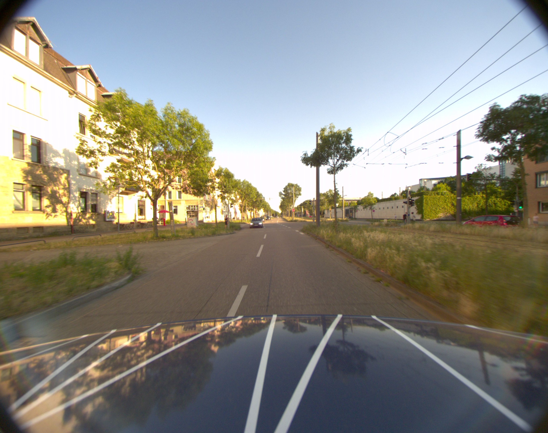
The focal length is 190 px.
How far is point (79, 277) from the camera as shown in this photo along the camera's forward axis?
513cm

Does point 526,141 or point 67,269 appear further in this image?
point 526,141

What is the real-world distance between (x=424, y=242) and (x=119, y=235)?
19.0 m

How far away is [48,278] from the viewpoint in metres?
4.52

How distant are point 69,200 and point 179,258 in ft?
48.4

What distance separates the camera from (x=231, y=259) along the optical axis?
24.8 feet

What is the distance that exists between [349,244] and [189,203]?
41636mm

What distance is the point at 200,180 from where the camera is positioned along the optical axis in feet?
42.4

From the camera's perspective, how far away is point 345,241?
8.45 meters

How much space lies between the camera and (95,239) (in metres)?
13.3

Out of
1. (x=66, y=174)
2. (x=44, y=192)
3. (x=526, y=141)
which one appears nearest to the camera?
(x=526, y=141)

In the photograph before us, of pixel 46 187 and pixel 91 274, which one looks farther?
pixel 46 187

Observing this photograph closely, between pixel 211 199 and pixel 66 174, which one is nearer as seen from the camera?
pixel 66 174

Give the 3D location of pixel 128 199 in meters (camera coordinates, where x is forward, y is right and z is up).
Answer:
(21.49, -16.42, 2.14)

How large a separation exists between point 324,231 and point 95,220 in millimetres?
20550

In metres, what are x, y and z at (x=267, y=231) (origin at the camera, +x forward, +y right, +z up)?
(20.42, -0.82, -1.38)

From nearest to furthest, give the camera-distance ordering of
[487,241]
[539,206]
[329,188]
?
[487,241] < [539,206] < [329,188]

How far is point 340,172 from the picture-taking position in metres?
12.7

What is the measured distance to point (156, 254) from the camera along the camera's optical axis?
894cm

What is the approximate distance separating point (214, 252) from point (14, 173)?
1465 centimetres

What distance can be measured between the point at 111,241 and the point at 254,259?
11.1 m

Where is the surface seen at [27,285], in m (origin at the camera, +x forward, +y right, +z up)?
(4.09, -5.26, -1.41)

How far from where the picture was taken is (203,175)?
12.3 m
